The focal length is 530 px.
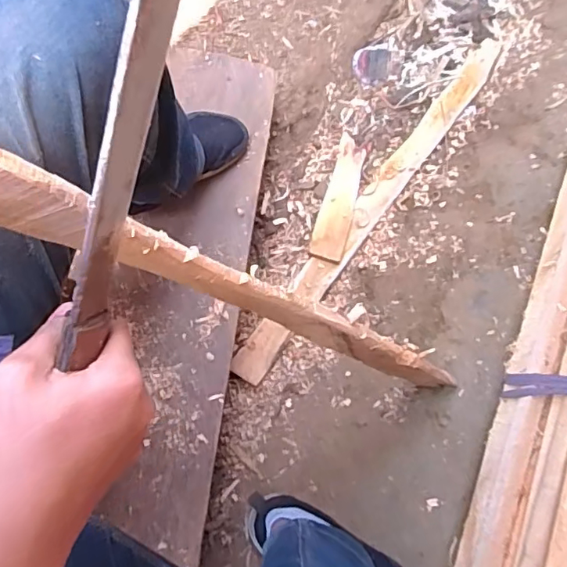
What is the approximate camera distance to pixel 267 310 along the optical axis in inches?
17.83

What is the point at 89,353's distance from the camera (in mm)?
273

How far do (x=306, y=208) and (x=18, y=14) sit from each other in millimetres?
726

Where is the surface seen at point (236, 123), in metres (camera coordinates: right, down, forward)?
(-0.075, -0.255, 0.811)

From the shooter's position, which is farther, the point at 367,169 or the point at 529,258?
the point at 367,169

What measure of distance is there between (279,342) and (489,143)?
563 millimetres

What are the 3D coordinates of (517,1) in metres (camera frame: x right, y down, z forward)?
(0.518, -0.628, 1.147)

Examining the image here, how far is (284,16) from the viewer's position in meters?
1.03

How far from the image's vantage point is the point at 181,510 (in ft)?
2.33

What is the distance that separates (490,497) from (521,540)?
6.8 cm

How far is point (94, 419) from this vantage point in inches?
10.24

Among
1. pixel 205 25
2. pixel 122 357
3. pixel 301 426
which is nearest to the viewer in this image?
pixel 122 357

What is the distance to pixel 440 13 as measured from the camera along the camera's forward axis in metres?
1.12

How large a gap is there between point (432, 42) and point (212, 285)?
3.092 ft

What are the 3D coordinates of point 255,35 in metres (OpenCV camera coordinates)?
(-0.057, -0.497, 1.013)

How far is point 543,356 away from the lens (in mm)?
732

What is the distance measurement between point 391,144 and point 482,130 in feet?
0.58

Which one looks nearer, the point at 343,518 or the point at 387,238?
the point at 343,518

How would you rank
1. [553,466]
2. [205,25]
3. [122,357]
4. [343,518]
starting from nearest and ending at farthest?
[122,357]
[553,466]
[343,518]
[205,25]

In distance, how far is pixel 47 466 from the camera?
0.25 meters

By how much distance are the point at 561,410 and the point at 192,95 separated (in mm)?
685

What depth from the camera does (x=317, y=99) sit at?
102.8 centimetres
